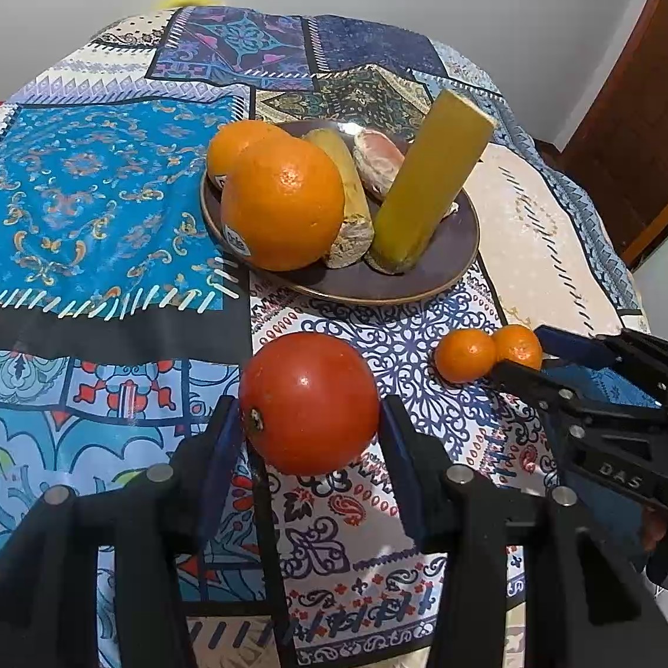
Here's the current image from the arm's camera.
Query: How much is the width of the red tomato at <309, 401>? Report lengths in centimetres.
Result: roughly 4.2 centimetres
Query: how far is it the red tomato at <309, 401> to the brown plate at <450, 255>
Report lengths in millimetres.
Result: roughly 162 millimetres
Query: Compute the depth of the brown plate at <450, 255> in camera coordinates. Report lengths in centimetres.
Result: roughly 21.9 centimetres
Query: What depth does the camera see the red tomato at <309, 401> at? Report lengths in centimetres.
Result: roughly 9.8 centimetres
